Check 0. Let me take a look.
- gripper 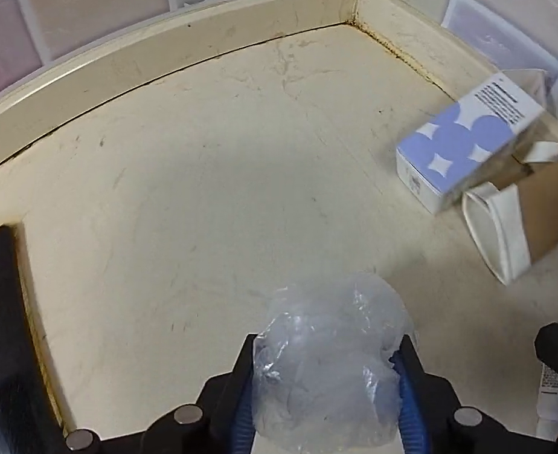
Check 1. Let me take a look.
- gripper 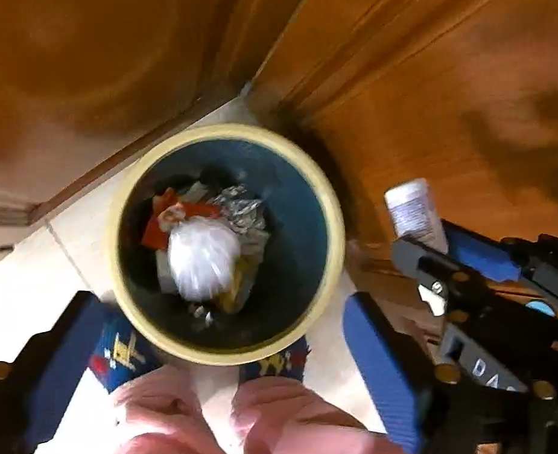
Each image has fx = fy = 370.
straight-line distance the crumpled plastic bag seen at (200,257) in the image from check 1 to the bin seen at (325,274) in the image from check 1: 0.158 meters
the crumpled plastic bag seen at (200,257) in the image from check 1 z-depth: 0.443 meters
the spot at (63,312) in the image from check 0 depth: 0.167 meters
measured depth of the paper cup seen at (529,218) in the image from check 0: 0.162 meters
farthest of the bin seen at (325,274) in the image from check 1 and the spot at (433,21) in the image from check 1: the bin seen at (325,274) in the image from check 1
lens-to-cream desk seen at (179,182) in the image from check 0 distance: 0.207 meters
